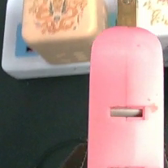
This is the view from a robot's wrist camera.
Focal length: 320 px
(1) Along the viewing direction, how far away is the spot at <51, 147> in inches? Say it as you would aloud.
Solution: twelve inches
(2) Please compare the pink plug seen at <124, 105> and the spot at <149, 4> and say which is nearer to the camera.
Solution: the pink plug seen at <124, 105>
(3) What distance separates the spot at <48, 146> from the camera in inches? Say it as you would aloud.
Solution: twelve inches
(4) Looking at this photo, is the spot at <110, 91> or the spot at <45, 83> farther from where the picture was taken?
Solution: the spot at <45, 83>
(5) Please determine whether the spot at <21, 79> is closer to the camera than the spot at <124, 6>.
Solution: nope
